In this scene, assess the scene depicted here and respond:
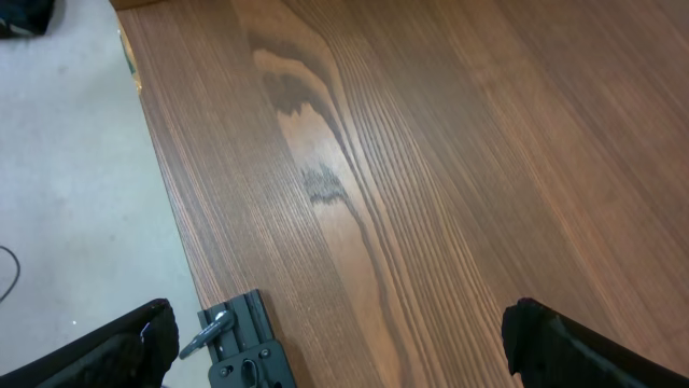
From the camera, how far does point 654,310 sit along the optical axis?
0.40 metres

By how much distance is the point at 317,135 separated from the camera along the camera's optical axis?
1.406 feet

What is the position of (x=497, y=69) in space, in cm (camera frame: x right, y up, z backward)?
(21.3, 17.7, -49.0)

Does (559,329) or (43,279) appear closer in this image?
(559,329)

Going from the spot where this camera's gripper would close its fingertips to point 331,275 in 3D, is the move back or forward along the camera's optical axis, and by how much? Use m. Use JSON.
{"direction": "forward", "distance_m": 0.283}

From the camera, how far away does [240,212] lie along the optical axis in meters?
0.39

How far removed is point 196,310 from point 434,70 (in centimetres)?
42.0

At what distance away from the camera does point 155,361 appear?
8.6 centimetres

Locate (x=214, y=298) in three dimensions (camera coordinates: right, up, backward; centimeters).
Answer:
(-13.6, -10.6, -36.0)

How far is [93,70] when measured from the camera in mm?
452

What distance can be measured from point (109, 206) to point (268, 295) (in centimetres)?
21.7

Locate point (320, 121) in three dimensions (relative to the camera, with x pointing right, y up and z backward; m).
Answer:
(-0.033, 0.092, -0.435)

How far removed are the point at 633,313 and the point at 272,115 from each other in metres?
0.48

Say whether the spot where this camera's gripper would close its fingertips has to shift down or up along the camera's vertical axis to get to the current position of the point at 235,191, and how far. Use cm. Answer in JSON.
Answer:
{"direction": "up", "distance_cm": 3.8}

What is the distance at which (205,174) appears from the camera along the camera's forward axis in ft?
1.31

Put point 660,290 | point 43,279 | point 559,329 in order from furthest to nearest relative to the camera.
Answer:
point 660,290 → point 43,279 → point 559,329

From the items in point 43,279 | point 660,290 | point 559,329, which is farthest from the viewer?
point 660,290

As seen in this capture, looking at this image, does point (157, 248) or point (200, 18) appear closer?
point (157, 248)

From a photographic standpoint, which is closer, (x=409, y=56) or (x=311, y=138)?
(x=311, y=138)

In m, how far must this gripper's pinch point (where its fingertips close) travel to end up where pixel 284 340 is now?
0.29

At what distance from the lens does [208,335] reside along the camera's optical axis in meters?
0.33

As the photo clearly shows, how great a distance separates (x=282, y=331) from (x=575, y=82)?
1.694 feet

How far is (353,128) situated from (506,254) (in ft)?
0.77

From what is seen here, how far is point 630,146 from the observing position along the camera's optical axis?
47.4 cm

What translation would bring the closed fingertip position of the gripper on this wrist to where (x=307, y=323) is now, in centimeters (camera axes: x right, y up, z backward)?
(-4.0, -9.9, -26.6)

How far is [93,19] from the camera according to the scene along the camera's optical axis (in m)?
0.47

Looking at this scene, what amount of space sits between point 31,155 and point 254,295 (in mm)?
323
